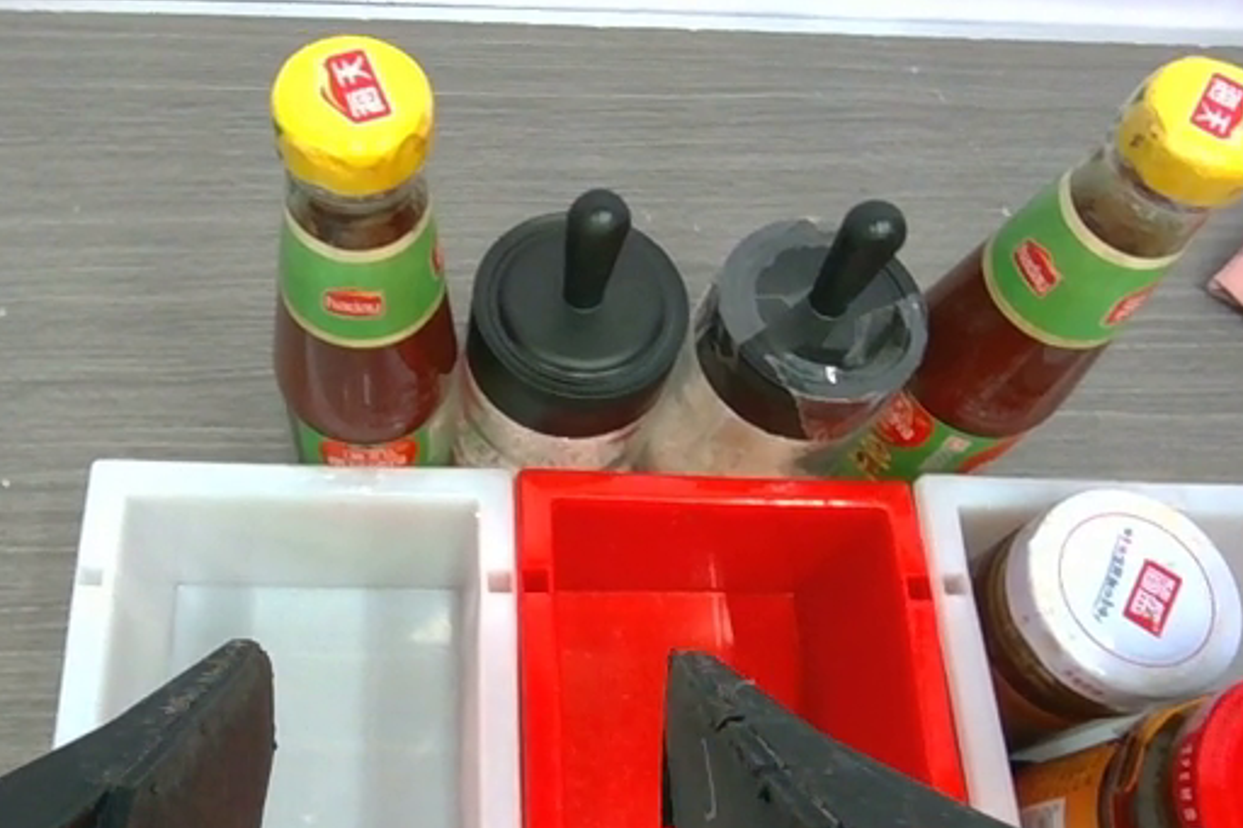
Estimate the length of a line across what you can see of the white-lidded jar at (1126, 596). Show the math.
True span: about 6.7 cm
Opposite edges: (987, 640), (1226, 566)
Apparent span = sqrt((1226 - 987)^2 + (640 - 566)^2) = 250 px
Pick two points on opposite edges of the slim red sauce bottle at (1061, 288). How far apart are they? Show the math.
True span: about 3.9 cm
Opposite edges: (999, 232), (1112, 334)
Apparent span = sqrt((1112 - 999)^2 + (334 - 232)^2) = 152 px
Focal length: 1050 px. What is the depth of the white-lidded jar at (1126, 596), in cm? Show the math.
Distance from the camera = focal length * true span / apparent span = 1050 * 6.7 / 250 = 28.1 cm
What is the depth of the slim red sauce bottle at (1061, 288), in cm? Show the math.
Distance from the camera = focal length * true span / apparent span = 1050 * 3.9 / 152 = 26.9 cm
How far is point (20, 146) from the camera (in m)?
0.428
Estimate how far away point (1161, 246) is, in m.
0.245
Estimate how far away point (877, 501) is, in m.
0.310
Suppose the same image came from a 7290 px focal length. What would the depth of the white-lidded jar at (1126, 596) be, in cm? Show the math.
Distance from the camera = focal length * true span / apparent span = 7290 * 6.7 / 250 = 195.4 cm
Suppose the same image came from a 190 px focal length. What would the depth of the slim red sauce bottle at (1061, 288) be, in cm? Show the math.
Distance from the camera = focal length * true span / apparent span = 190 * 3.9 / 152 = 4.9 cm
